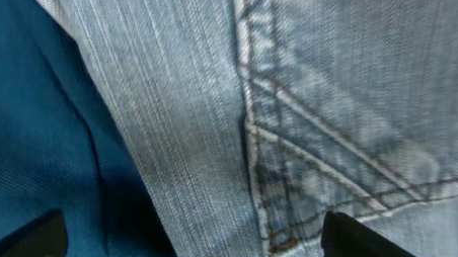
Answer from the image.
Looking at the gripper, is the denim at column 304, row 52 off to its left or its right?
right
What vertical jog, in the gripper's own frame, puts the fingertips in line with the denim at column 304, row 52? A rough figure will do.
5 cm up
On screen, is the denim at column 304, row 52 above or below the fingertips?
above
